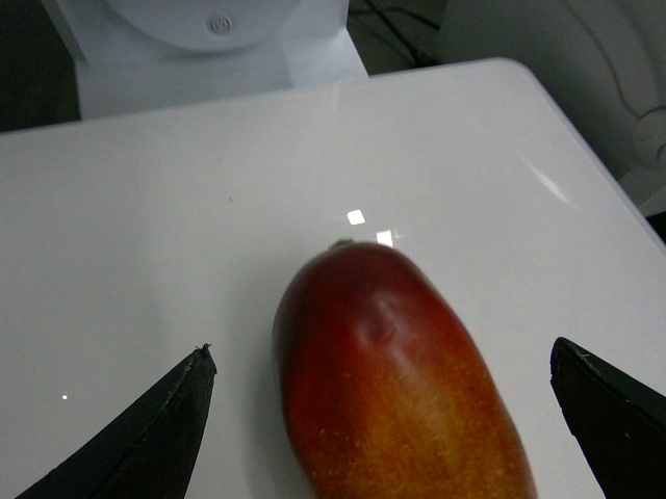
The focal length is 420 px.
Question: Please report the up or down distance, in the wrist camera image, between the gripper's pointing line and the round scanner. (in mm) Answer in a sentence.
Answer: In the gripper's frame, the round scanner sits relative to its pointing line, up or down, at 65 mm up.

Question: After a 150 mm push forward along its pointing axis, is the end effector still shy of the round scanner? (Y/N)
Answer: Y

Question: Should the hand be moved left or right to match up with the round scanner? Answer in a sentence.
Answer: The round scanner is positioned to the gripper's left.

